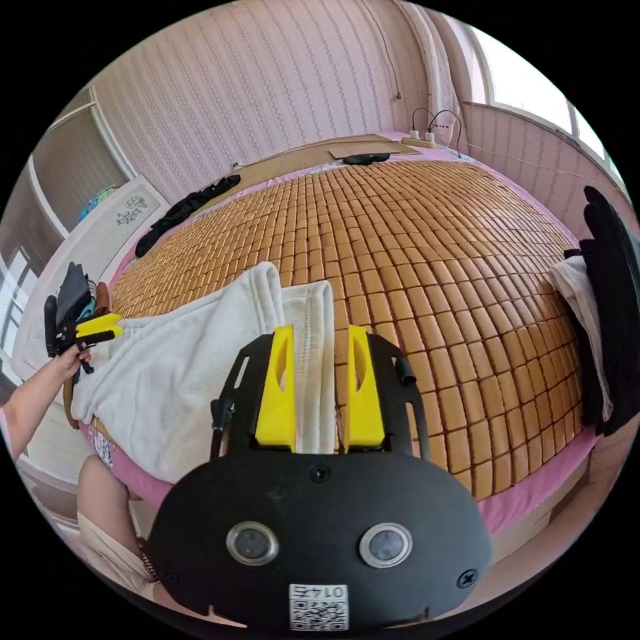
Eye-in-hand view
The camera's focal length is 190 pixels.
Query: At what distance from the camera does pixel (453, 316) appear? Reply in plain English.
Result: Pixel (453, 316) appears at a camera distance of 6.9 in.
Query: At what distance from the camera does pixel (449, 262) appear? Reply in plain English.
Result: Pixel (449, 262) appears at a camera distance of 8.2 in.
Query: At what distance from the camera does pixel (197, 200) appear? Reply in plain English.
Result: Pixel (197, 200) appears at a camera distance of 29.3 in.
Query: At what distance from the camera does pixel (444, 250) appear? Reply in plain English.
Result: Pixel (444, 250) appears at a camera distance of 8.7 in.
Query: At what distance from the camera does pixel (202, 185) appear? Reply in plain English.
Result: Pixel (202, 185) appears at a camera distance of 47.8 in.
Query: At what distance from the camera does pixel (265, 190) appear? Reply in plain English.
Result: Pixel (265, 190) appears at a camera distance of 21.4 in.
